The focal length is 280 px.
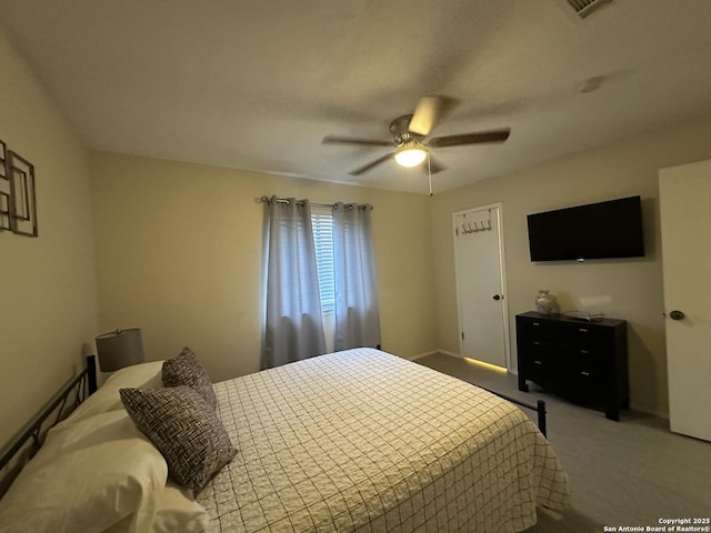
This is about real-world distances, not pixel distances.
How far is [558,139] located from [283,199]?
2.75 metres

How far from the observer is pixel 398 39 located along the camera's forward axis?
1.35m

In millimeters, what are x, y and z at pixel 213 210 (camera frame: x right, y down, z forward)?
(-1422, -563, 2852)

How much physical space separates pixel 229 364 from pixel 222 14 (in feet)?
9.07

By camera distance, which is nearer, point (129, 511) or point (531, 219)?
point (129, 511)

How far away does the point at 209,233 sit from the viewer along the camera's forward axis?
2.82m

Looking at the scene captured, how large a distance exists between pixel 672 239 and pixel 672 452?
5.20 ft

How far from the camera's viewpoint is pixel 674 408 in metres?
2.26

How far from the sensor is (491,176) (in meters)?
3.63

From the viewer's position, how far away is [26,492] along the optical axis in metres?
0.77

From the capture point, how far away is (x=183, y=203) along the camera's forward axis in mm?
2705

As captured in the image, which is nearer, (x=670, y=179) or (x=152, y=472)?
(x=152, y=472)

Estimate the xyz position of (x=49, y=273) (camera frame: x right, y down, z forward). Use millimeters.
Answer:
(-1611, 38, 1495)

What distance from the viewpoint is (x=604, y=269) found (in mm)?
2824

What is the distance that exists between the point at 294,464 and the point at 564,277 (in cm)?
326

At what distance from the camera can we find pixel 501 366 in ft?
12.4

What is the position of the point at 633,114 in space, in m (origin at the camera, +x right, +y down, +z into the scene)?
(2.13, -1.16, 2.18)

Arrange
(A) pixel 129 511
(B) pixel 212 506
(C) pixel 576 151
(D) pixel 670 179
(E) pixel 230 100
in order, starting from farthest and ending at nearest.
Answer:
(C) pixel 576 151, (D) pixel 670 179, (E) pixel 230 100, (B) pixel 212 506, (A) pixel 129 511

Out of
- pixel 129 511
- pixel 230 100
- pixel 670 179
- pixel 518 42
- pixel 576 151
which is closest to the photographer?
pixel 129 511

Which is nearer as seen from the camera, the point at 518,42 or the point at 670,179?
the point at 518,42

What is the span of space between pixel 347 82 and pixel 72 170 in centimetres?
197

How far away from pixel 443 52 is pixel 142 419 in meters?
2.11

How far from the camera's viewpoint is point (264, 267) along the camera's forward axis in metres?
3.10
